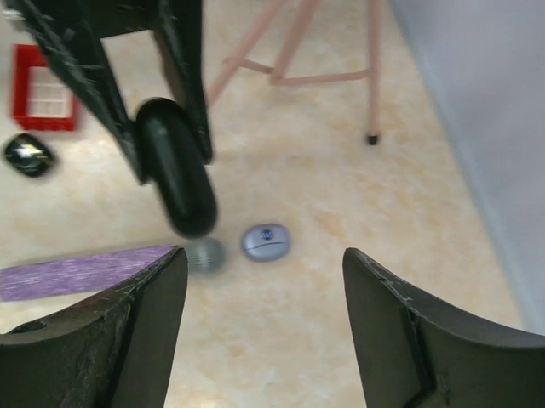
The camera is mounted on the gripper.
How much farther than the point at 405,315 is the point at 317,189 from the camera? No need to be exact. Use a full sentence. How much farther the point at 317,189 is than the point at 405,315 from the camera: 44 centimeters.
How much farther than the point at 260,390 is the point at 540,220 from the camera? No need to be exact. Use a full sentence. How much farther the point at 540,220 is than the point at 260,390 from the camera: 8 centimeters.
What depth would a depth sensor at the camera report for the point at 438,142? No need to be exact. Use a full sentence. The camera is separated from the point at 438,142 by 60 centimeters.
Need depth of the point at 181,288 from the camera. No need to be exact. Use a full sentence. The point at 181,288 is at a depth of 14 centimeters.
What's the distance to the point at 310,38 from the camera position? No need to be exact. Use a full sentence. The depth at the point at 310,38 is 59 centimeters.
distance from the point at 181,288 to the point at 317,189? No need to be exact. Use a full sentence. The actual distance between the point at 181,288 and the point at 317,189 is close to 41 centimeters.
